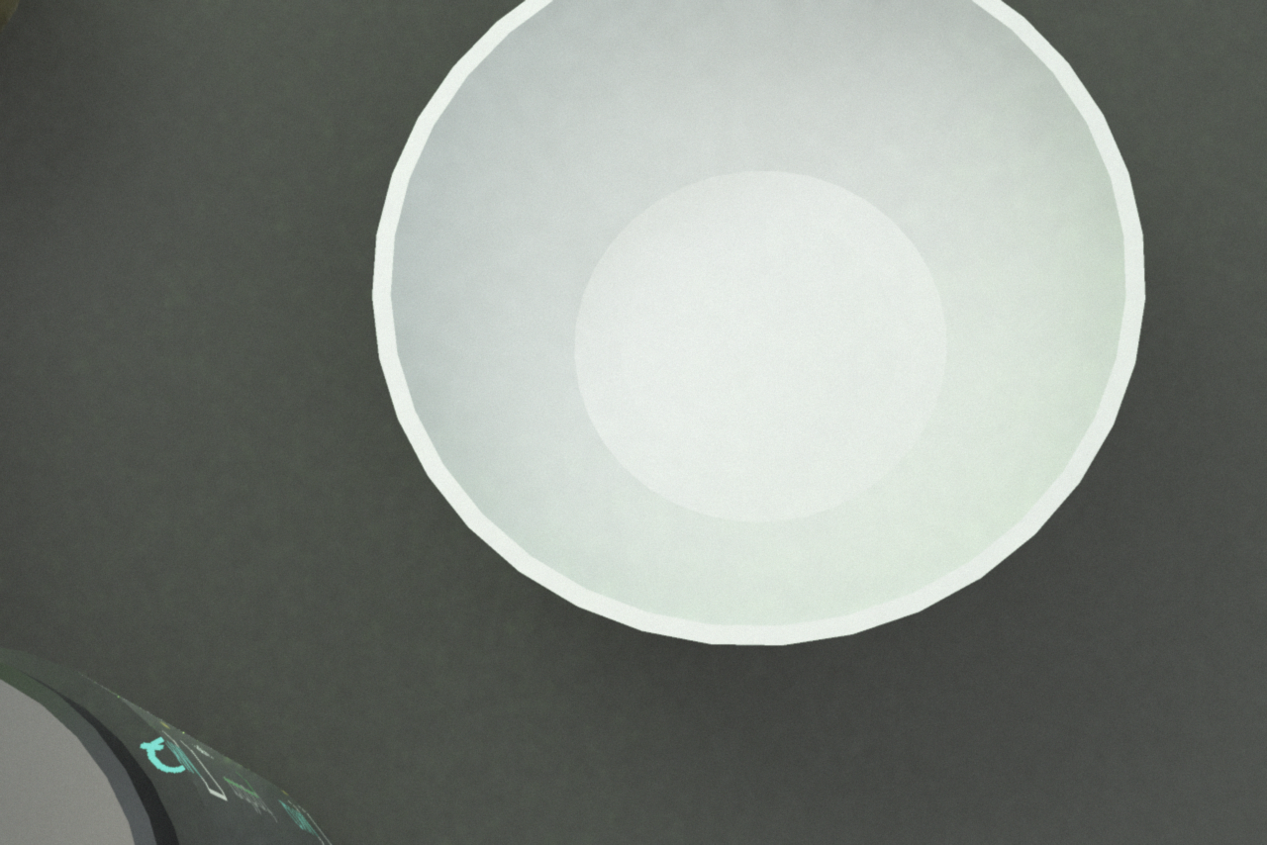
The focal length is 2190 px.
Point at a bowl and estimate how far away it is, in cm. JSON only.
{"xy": [758, 303], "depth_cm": 39.5}
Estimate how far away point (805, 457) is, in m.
0.385
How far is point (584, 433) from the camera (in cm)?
38.7
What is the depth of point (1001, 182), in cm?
38.1
